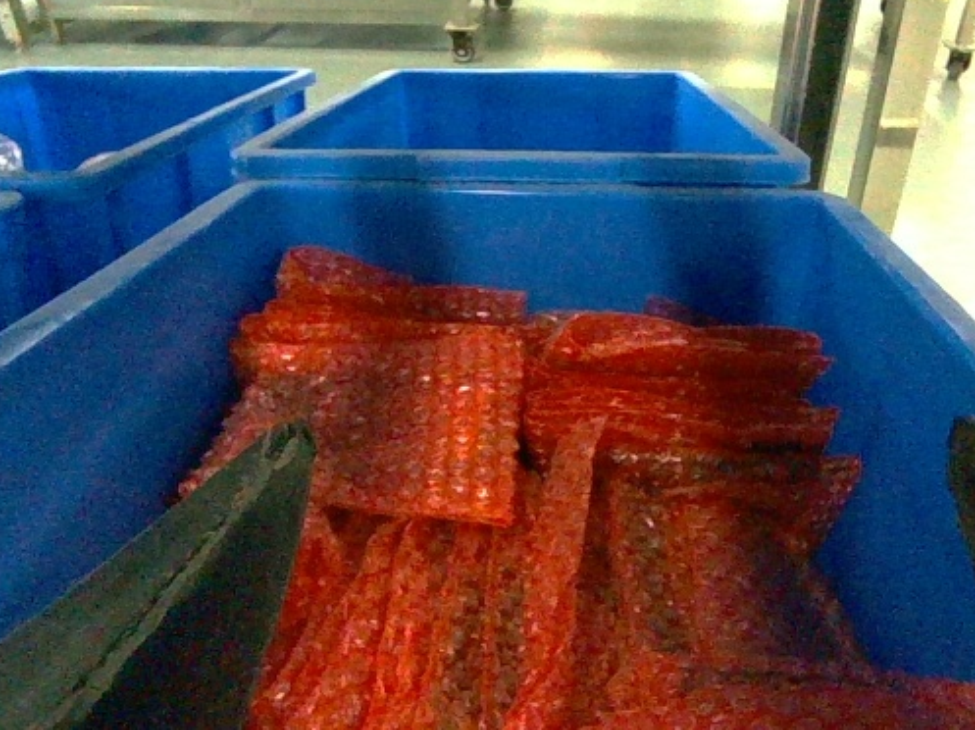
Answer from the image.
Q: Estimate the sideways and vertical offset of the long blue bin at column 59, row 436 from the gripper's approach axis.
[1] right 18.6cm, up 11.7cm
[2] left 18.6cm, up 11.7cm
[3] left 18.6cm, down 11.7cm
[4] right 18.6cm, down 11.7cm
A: [3] left 18.6cm, down 11.7cm
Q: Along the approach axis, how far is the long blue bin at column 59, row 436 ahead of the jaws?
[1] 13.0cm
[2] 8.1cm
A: [1] 13.0cm
